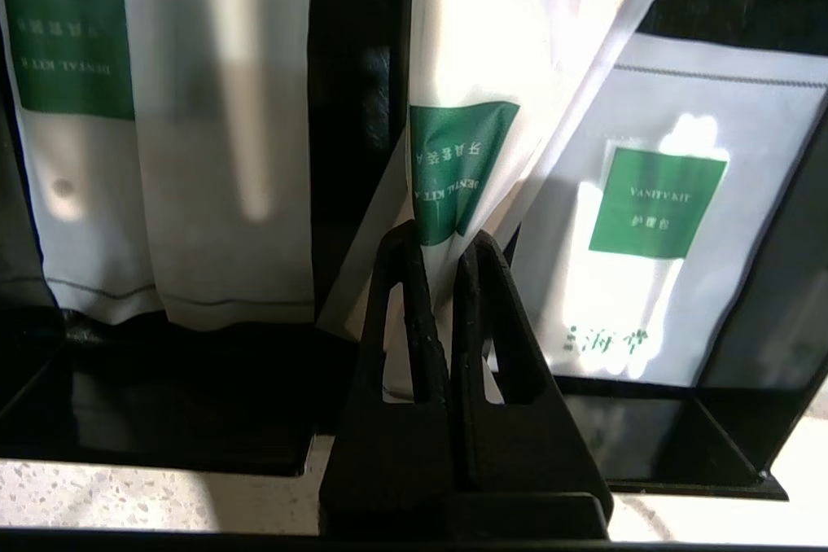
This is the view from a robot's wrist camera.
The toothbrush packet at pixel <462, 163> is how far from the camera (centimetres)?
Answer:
approximately 11.9 centimetres
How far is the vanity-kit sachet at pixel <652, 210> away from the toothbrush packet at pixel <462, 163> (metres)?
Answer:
approximately 0.056 metres
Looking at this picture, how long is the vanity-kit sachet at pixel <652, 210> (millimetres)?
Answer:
approximately 95 millimetres
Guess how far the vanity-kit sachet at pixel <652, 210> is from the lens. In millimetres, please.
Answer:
approximately 137 millimetres
